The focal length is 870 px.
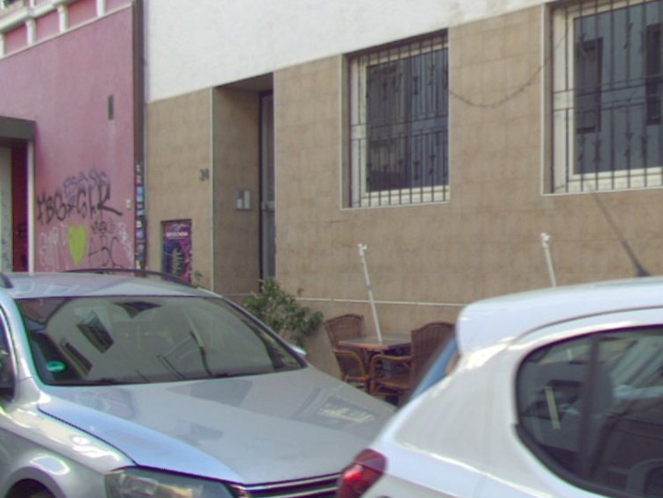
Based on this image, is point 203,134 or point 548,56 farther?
point 203,134

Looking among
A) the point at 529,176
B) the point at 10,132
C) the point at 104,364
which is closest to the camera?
the point at 104,364

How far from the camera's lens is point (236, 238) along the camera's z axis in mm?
10363

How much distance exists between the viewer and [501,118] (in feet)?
22.8

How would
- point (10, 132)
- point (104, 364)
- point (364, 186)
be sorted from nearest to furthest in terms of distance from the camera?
1. point (104, 364)
2. point (364, 186)
3. point (10, 132)

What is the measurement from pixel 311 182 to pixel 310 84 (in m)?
0.94

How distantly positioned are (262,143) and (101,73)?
9.65 ft

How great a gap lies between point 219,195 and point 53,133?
422 cm

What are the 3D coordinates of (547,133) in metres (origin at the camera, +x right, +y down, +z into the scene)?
(1.68, -0.86, 6.61)

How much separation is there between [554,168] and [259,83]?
4426 mm

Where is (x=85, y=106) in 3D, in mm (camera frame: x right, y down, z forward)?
(-3244, -1864, 12434)

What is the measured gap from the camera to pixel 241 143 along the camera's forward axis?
34.1 ft

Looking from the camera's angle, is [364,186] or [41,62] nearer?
[364,186]

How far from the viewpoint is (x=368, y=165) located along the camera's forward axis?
847 centimetres

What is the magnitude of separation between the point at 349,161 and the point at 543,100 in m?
2.39

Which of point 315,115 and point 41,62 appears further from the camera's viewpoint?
point 41,62

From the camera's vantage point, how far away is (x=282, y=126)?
917 centimetres

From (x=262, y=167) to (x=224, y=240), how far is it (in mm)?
954

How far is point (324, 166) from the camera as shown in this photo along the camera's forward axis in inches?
342

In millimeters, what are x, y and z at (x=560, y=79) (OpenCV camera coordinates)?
(1786, -1284, 6642)

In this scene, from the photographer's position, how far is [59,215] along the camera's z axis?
1307 centimetres

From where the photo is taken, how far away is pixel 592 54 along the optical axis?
662 centimetres

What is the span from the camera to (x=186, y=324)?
4799mm
